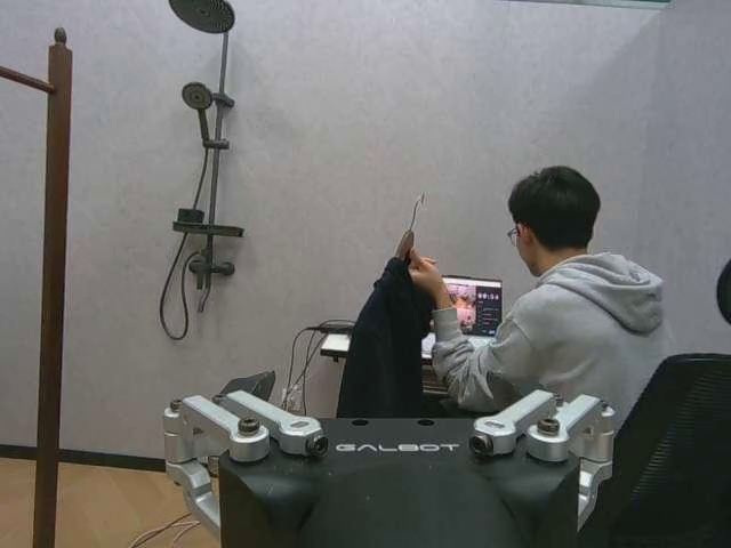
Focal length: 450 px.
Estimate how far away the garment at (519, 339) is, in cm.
93.6
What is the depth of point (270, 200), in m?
1.971
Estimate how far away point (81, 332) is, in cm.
202.3
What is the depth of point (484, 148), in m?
1.930
